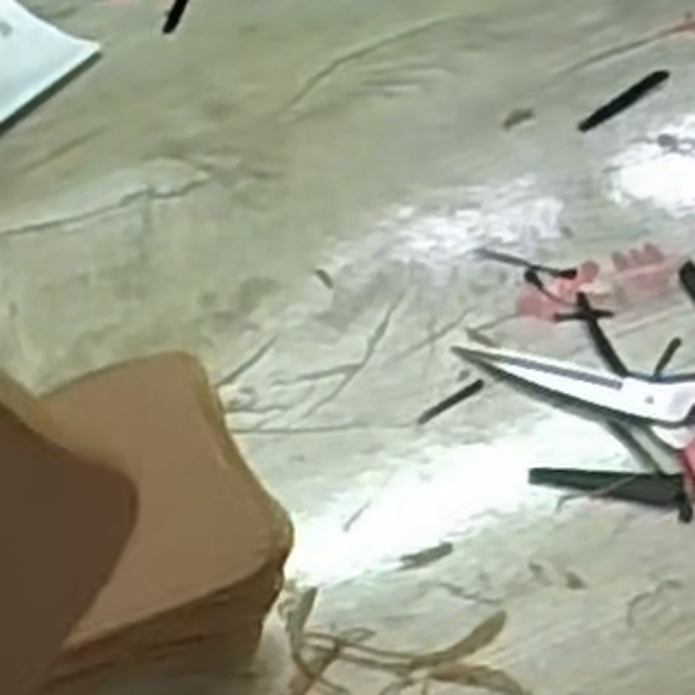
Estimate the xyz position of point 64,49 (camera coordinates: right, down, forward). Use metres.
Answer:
(-0.140, -0.146, 0.744)

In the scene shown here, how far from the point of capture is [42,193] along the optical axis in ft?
2.245

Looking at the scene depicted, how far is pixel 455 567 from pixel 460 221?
17.8 centimetres

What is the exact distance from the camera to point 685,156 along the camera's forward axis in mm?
684

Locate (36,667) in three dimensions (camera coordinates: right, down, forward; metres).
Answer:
(-0.088, 0.090, 0.408)

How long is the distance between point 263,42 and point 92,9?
93mm

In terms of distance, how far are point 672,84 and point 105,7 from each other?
0.279 m

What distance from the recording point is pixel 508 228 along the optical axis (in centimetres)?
65.7

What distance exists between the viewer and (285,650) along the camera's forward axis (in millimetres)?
517

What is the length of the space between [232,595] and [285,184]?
26.2cm

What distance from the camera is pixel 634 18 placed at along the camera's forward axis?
0.750 meters

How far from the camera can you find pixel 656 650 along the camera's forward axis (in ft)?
1.694

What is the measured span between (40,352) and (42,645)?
22.7cm

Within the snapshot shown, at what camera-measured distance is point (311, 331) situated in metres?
0.622

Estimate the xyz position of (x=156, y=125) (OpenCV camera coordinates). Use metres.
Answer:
(-0.091, -0.104, 0.711)

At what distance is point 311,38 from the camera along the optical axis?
74.3 cm

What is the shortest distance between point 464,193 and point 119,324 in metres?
0.164

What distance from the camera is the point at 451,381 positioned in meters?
0.601
